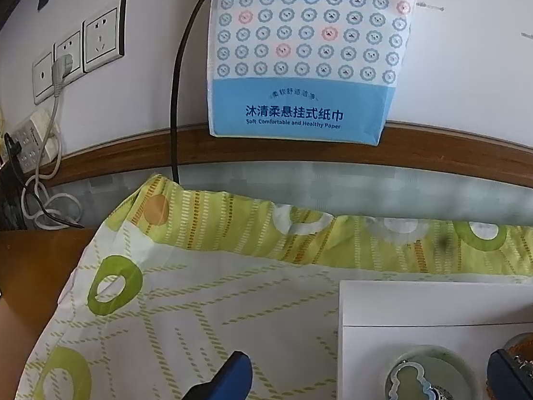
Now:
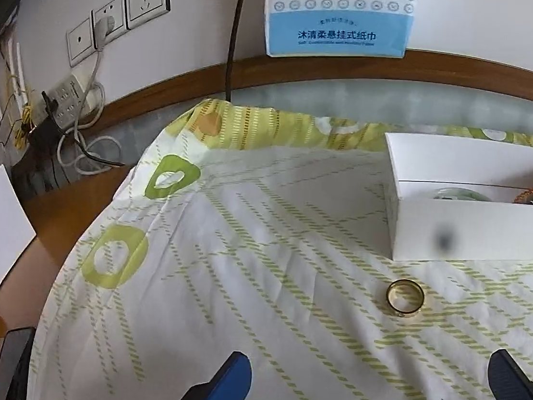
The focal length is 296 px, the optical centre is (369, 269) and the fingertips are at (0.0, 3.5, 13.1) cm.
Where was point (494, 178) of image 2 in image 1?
[476, 318]
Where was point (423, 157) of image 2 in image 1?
[385, 309]
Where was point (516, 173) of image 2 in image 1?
[504, 310]
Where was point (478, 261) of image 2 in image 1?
out of view
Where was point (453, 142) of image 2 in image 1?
[428, 291]
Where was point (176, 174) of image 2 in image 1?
[118, 281]
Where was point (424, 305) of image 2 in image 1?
out of view
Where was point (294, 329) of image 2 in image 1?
out of view
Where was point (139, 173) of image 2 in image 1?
[79, 280]
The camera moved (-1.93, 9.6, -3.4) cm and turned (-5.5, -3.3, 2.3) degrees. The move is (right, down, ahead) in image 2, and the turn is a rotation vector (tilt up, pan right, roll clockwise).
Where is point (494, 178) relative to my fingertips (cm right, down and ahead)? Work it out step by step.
Same point in image 1: (476, 318)
Lens distortion: too large to triangulate
Depth by eye ~ 24.0 cm
Right of the camera ~ 11.2 cm
Down from the camera ~ -8.2 cm
Offset = (right, down, depth) - fingertips = (11.2, -8.2, 24.0) - (0.0, 3.5, 13.1) = (11.2, -11.7, 10.9) cm
Would the fingertips close on that exact spot? no
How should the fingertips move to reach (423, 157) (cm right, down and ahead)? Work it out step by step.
Same point in image 1: (385, 309)
Lens distortion: small
Corrected for the turn = (385, 309) rotated by (5.5, 3.3, -2.3) degrees = (403, 279)
Parallax in y = 279 - 157 = 122 px
Pixels from centre = 279 - 269 = 10 px
Depth = (focal length * move down - pixels from centre * move ahead) / parallax = (296 * 9.6 - 10 * (-3.4)) / 122 = (2841.6 - (-34)) / 122 = 2875.6 / 122 = 23.6 cm
Right of the camera ~ 4.6 cm
Down from the camera ~ -9.5 cm
Offset = (right, down, depth) - fingertips = (4.6, -9.5, 23.6) - (0.0, 3.5, 13.1) = (4.6, -13.0, 10.5) cm
Would the fingertips close on that exact spot? no
